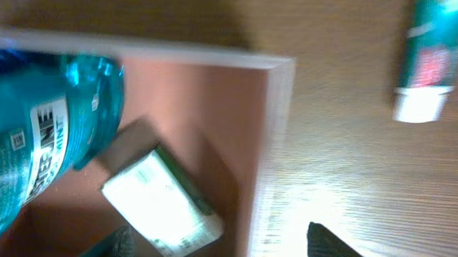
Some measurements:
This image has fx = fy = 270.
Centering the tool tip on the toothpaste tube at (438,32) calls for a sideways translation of 13.3 cm to the right.
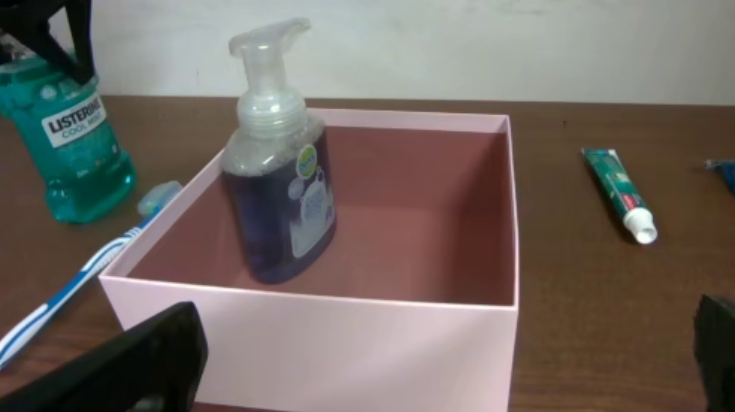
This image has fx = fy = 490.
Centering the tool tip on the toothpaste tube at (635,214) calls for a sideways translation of 15.5 cm to the right.
